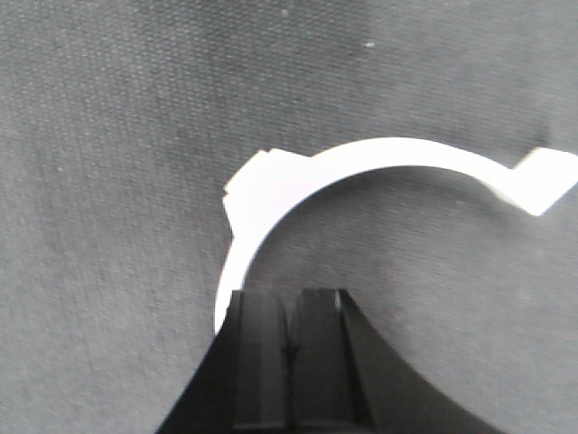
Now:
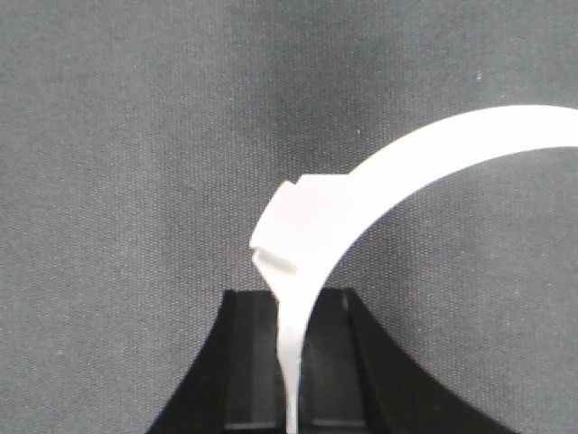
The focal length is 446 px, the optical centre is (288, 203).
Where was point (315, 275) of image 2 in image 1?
moved
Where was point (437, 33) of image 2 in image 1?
out of view
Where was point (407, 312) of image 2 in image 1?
[375, 297]
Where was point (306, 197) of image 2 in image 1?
moved
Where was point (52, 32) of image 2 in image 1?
out of view
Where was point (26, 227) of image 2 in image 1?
out of view
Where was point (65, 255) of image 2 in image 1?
out of view
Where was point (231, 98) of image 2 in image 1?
out of view
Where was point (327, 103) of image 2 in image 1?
out of view
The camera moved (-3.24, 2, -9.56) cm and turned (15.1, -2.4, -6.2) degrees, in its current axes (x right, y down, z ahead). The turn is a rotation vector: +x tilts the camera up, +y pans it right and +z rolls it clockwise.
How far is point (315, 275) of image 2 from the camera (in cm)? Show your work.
Match in image 1: it moved, so can't triangulate
Depth by eye ≈ 9.6 cm
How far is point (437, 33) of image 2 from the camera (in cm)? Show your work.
Match in image 1: out of view, so can't triangulate
Depth by eye ≈ 24.3 cm
